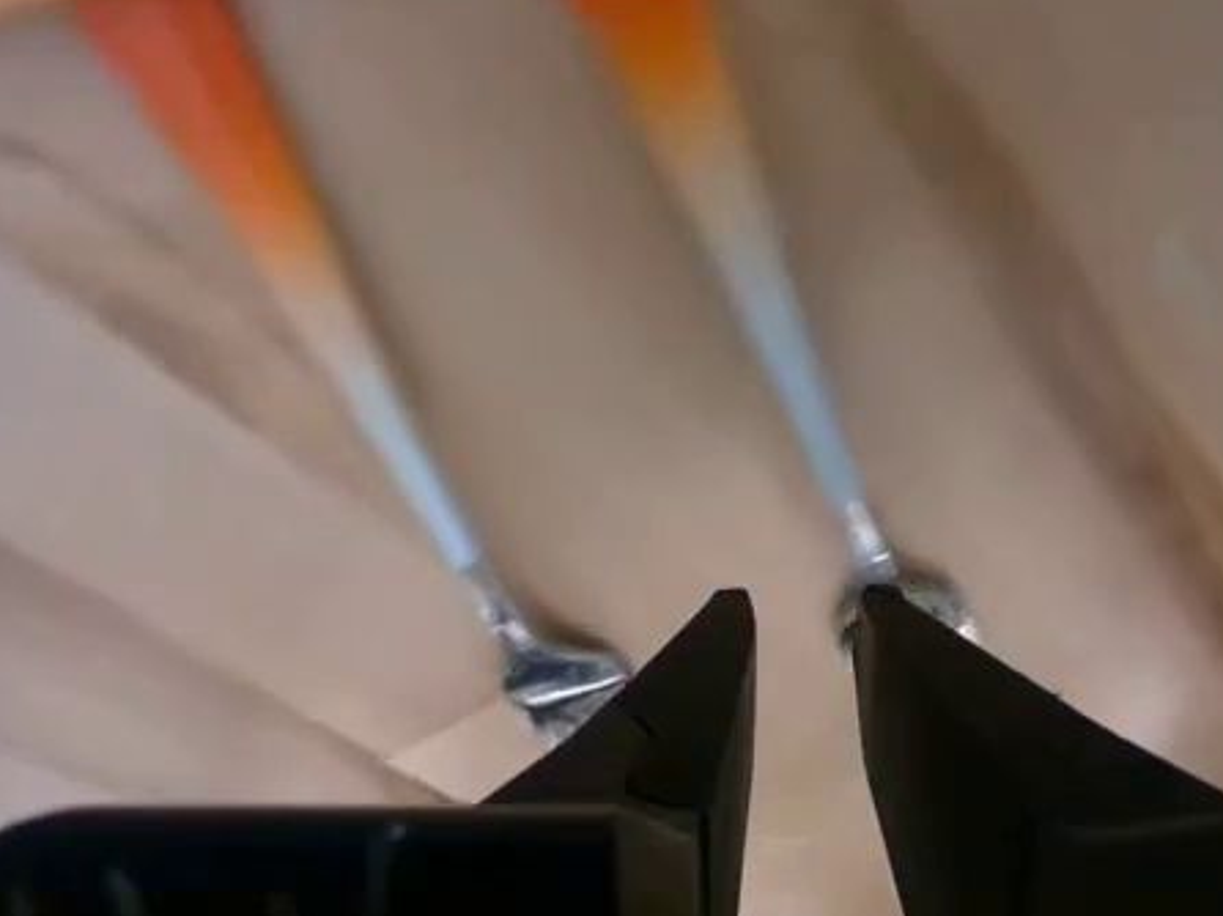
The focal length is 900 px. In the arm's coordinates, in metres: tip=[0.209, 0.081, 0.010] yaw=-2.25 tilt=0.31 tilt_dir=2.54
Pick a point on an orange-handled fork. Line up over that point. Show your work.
Orange-handled fork: at (165, 28)
Spot straight below the gripper: (796, 492)
Offset right in the picture ≈ -0.064 m
Offset up in the picture ≈ 0.062 m
Picture right, in the arm's axes = (cos(yaw), sin(yaw)) = (cos(-2.25), sin(-2.25)) = (-0.628, -0.778)
Picture up, in the arm's axes = (-sin(yaw), cos(yaw)) = (0.778, -0.628)
Move = offset right × picture right + offset up × picture up = -0.064 × (-0.628, -0.778) + 0.062 × (0.778, -0.628) = (0.088, 0.011) m
Target = tip + move = (0.209, 0.081) + (0.088, 0.011) = (0.297, 0.092) m
Length of the move = √(0.088² + 0.011²) = 0.089 m
Lined up already (within 0.02 m)? 0.089 ≥ 0.02, so no
